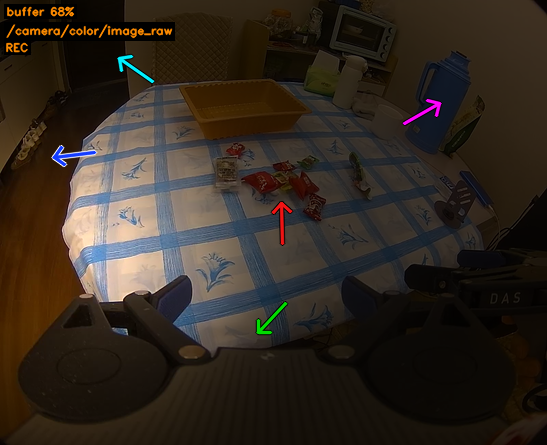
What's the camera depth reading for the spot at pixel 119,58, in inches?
87.1
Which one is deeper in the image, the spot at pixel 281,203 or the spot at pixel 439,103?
spot at pixel 439,103
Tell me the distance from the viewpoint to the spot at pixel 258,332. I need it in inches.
11.8
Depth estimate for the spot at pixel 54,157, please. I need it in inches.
58.6
